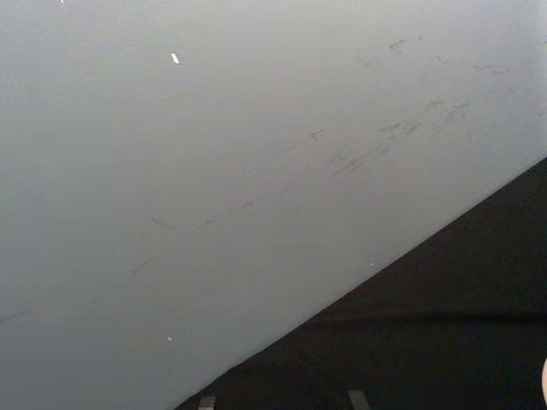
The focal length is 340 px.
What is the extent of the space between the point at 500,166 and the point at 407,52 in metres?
0.228

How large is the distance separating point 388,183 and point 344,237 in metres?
0.093

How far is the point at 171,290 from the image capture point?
36.0 centimetres

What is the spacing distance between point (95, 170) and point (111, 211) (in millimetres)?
43

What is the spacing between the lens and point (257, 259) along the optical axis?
0.388 metres

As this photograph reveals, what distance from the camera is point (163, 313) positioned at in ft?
1.181

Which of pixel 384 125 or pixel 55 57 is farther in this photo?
pixel 384 125

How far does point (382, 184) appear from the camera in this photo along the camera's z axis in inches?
17.02

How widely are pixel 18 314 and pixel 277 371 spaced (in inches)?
10.01

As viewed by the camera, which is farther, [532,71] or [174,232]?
[532,71]

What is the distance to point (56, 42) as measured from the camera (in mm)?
302

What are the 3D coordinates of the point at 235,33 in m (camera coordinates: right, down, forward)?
(-0.042, -0.175, 0.352)

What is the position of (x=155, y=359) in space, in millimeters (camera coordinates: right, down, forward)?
(-130, 173, 362)

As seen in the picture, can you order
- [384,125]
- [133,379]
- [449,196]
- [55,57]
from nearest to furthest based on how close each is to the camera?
[55,57] → [133,379] → [384,125] → [449,196]

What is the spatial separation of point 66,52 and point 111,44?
40 mm

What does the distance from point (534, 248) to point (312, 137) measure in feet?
1.018

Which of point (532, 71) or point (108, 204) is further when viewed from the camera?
point (532, 71)

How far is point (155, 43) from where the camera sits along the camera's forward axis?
0.329 meters

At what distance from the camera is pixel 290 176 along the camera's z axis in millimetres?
390

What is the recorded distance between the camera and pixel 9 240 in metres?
0.306

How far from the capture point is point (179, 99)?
342 millimetres

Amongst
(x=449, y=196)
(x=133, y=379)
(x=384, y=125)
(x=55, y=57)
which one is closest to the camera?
(x=55, y=57)

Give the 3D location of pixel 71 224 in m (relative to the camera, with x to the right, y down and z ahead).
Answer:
(-0.196, 0.023, 0.322)
